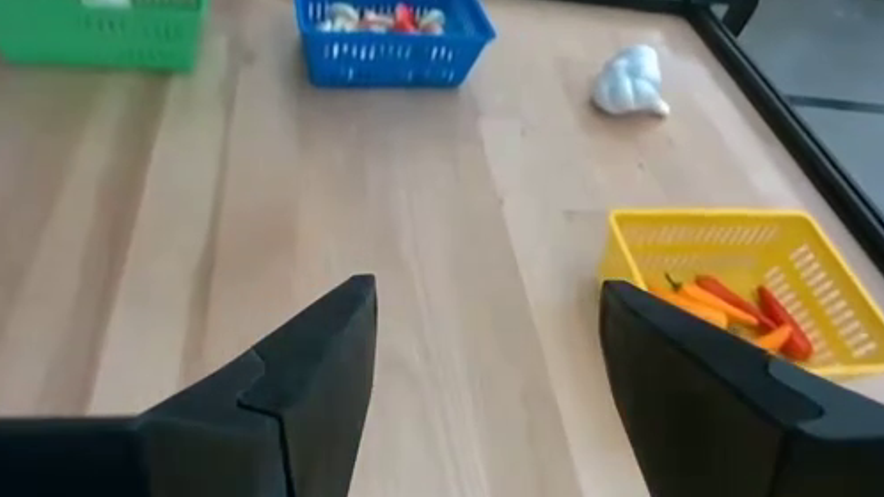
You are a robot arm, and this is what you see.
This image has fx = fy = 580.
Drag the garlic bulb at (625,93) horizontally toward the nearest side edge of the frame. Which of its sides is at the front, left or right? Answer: right
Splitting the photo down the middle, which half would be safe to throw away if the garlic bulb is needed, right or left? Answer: left
